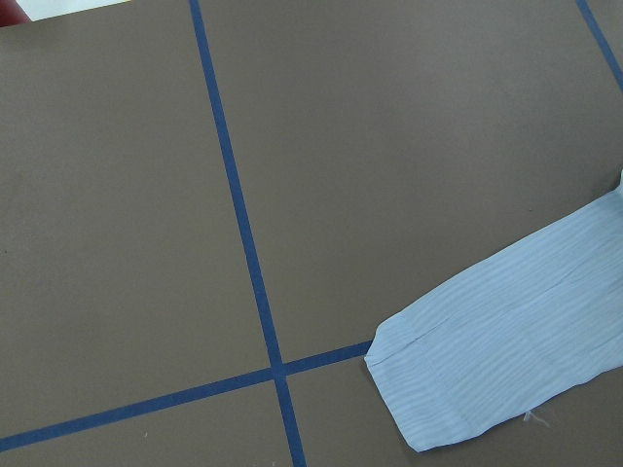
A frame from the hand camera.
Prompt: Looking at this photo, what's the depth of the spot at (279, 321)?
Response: 385 millimeters

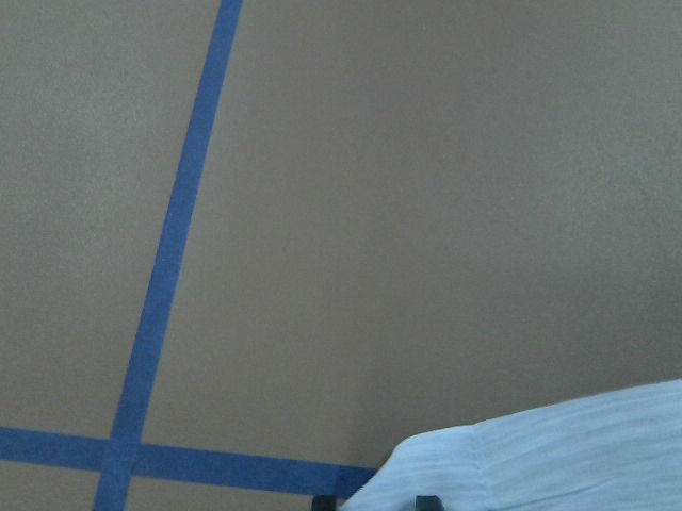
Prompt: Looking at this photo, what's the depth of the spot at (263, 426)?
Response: 167 millimeters

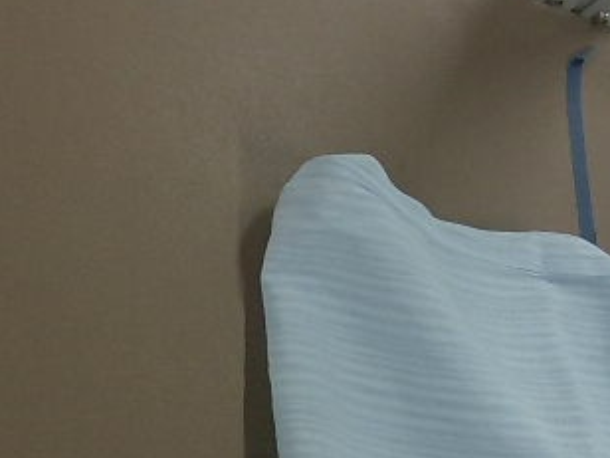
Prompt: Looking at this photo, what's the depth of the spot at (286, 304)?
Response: 363 millimeters

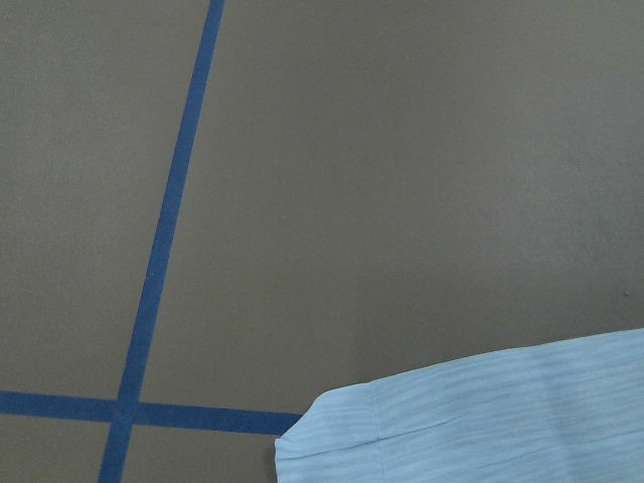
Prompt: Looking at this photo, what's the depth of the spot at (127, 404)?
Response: 221 millimeters

